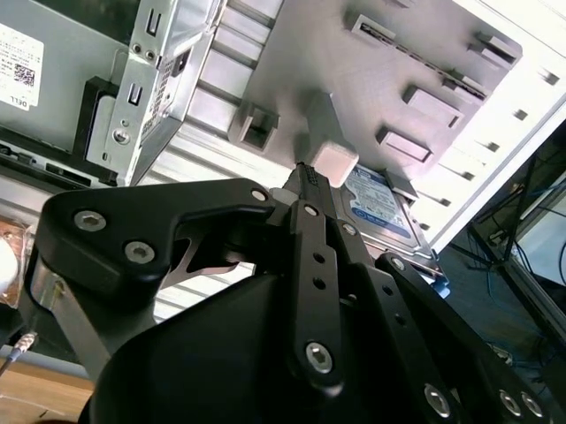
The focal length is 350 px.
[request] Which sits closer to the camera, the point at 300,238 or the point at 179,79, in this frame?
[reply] The point at 300,238
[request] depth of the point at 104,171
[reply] 8 inches
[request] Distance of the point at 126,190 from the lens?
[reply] 4 inches
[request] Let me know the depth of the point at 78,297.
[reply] 3 inches
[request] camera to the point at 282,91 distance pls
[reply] 13 inches
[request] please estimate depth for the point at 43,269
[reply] 3 inches
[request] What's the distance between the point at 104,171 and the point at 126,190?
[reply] 5 inches
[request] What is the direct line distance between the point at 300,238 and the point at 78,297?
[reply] 2 inches
